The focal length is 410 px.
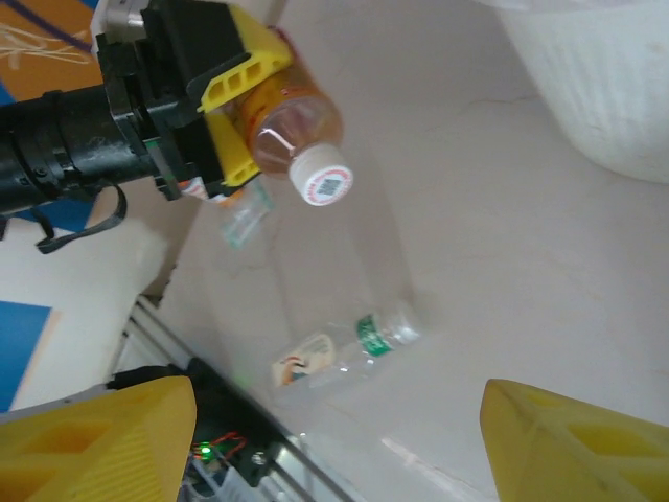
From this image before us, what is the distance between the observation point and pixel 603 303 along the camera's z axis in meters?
0.315

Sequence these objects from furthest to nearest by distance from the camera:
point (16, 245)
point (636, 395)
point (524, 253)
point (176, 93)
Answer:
point (16, 245) → point (524, 253) → point (636, 395) → point (176, 93)

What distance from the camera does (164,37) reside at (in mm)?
207

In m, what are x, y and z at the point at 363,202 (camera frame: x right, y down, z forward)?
(0.036, -0.057, 0.482)

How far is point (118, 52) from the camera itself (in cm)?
20.4

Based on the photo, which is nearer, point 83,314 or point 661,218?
point 661,218

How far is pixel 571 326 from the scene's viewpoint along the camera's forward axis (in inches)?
12.77

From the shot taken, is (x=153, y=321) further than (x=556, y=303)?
Yes

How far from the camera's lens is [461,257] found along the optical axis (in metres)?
0.394

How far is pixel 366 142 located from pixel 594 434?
1.517 ft

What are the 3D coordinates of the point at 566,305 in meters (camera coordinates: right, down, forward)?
(0.189, 0.044, 0.330)

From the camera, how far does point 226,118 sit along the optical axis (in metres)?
0.284

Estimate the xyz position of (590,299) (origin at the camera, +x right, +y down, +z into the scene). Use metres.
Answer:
(0.203, 0.038, 0.321)

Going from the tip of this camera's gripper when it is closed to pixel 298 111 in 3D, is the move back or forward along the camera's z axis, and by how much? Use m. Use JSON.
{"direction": "forward", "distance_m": 0.132}

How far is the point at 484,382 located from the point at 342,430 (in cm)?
15.8

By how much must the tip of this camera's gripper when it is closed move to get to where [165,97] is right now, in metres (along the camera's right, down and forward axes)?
(-0.084, -0.109, 0.107)

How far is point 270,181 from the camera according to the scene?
0.594m

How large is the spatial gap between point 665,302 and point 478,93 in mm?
258

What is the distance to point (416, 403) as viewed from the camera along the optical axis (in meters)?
0.384

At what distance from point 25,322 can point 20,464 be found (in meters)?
0.697

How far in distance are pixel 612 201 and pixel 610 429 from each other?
1.056 feet

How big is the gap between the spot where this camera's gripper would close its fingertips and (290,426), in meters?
0.410

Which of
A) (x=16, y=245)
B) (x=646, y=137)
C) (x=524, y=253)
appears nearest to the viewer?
(x=646, y=137)

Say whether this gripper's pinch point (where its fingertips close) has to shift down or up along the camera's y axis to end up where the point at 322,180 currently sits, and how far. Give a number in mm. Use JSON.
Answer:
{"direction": "up", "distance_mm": 70}

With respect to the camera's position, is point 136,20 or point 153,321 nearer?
point 136,20

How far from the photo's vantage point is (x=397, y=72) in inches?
19.69

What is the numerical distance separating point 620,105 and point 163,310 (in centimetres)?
65.5
